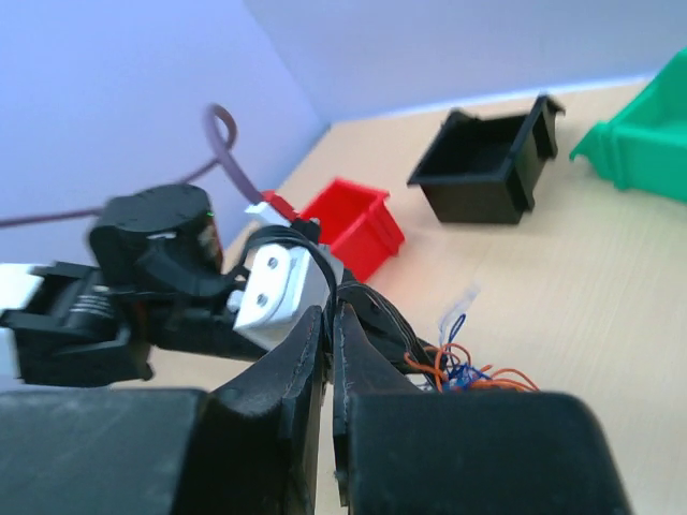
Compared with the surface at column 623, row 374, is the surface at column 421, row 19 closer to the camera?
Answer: No
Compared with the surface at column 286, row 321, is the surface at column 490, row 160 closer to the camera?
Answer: No
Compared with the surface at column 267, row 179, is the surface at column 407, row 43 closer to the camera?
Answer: Yes
